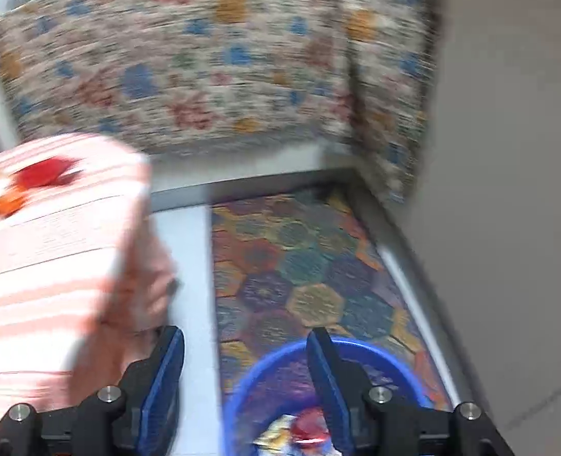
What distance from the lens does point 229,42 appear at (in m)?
0.70

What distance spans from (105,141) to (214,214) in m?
0.61

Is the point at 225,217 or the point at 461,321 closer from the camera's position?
the point at 461,321

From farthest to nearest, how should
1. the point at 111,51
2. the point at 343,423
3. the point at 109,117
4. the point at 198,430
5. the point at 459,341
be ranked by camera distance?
the point at 109,117, the point at 111,51, the point at 459,341, the point at 198,430, the point at 343,423

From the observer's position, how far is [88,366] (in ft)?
0.61

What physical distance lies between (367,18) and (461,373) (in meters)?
0.81

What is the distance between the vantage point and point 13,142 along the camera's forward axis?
675 mm

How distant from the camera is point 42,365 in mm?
148

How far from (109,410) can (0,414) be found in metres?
0.16

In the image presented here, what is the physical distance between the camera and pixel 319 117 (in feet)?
2.93

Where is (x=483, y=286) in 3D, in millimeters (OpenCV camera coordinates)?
(376, 99, 489)

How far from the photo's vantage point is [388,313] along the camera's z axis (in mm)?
727

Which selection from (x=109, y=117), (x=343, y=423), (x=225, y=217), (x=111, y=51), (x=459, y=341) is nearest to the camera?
(x=343, y=423)

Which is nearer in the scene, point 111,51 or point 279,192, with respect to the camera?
point 111,51

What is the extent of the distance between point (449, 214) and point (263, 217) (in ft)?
1.91

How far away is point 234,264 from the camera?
0.85 meters

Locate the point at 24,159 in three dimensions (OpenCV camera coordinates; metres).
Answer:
(-0.445, -0.132, 0.416)

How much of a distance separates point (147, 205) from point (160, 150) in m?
0.59

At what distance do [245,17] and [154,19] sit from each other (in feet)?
0.73

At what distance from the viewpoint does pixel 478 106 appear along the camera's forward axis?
1.424 ft

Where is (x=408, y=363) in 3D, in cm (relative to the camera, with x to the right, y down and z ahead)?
(29.4, 29.4, 61.9)

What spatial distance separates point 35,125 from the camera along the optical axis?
68.4cm

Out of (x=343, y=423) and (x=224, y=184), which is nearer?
(x=343, y=423)
